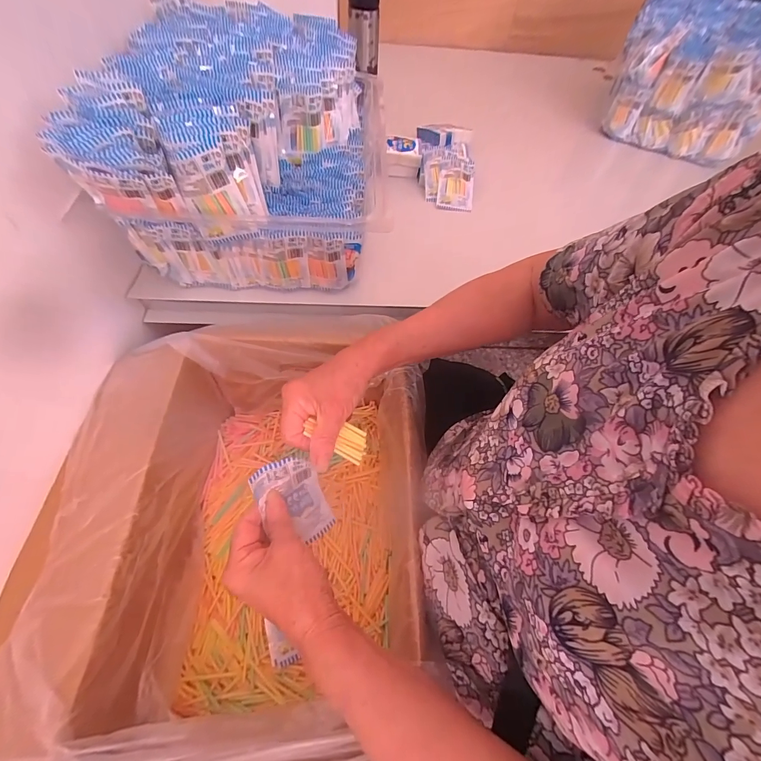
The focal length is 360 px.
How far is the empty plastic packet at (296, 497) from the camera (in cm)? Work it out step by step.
Edges: (276, 461), (310, 542)
True size: about 8.6 cm
Size in the image = sqrt((310 - 276)^2 + (542 - 461)^2) = 88 px
Depth = focal length * true size / size in the image = 360 * 8.6 / 88 = 35.2 cm
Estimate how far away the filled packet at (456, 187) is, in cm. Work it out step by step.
Edges: (455, 155), (456, 211)
True size: about 10.2 cm
Size in the image = sqrt((456 - 455)^2 + (211 - 155)^2) = 56 px
Depth = focal length * true size / size in the image = 360 * 10.2 / 56 = 65.6 cm
